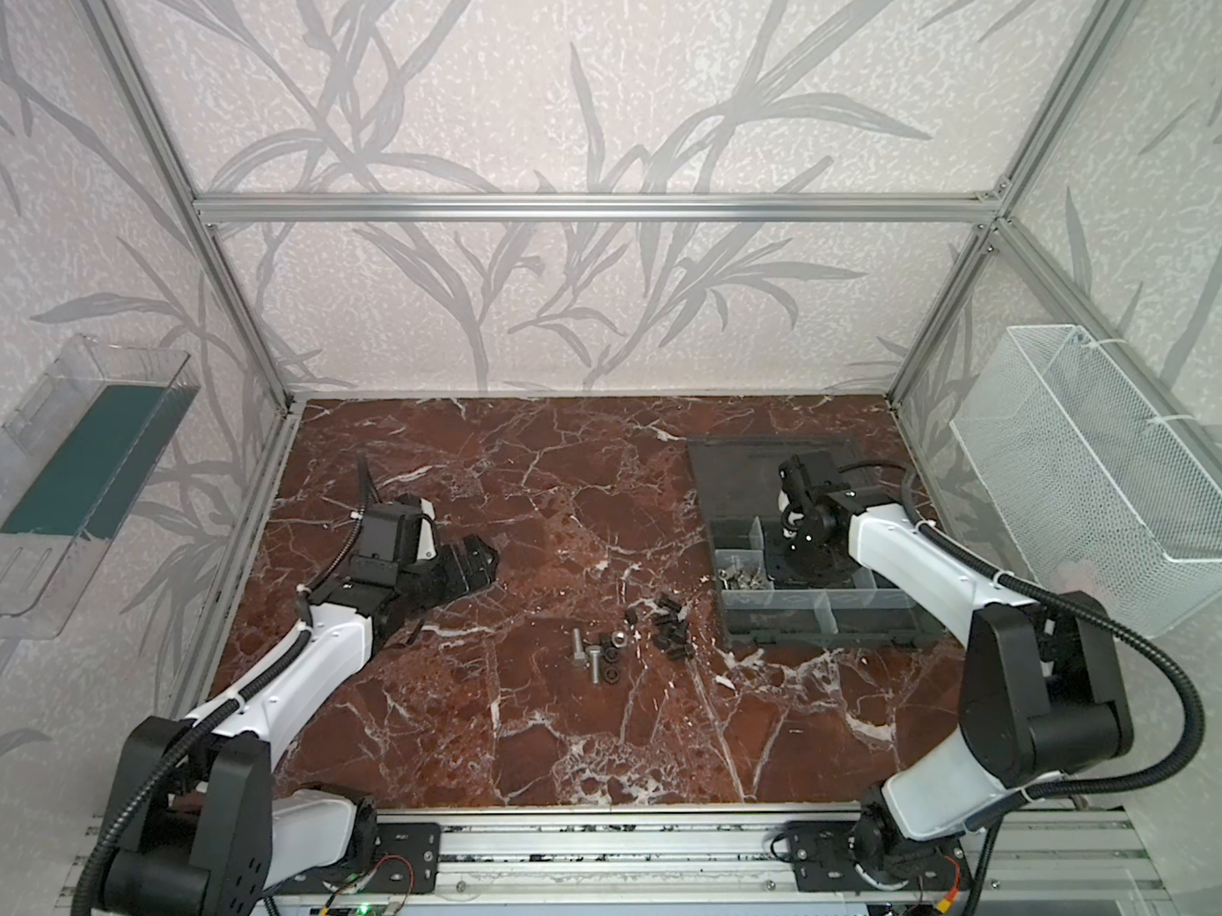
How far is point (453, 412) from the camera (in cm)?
121.7
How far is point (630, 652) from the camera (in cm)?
91.4
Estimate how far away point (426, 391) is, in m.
1.277
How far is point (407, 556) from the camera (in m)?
0.711
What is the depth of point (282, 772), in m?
0.819
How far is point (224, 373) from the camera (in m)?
1.096
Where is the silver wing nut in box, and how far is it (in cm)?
(736, 576), 96.4 cm
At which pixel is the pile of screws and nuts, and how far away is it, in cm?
(603, 665), 89.4 cm
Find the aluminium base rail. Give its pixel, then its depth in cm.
(554, 847), 77.4 cm
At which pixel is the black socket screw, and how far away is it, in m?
(671, 627), 0.932 m
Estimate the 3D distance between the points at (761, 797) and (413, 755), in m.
0.440
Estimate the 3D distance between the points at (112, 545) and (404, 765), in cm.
42.9
